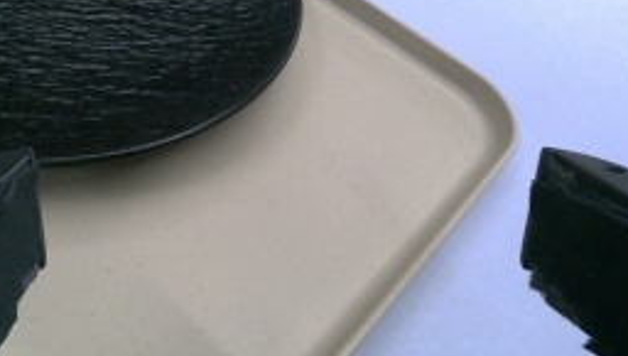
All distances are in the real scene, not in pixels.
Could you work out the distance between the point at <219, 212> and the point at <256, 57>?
About 0.064 meters

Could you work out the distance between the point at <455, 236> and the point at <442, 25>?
About 0.132 meters

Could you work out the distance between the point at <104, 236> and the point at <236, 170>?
About 0.055 meters

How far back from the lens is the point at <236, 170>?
About 0.201 meters

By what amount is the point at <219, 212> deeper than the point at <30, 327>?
About 0.040 meters

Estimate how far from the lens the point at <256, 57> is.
About 0.209 meters

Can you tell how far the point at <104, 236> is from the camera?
About 0.171 meters

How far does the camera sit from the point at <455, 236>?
About 0.213 meters

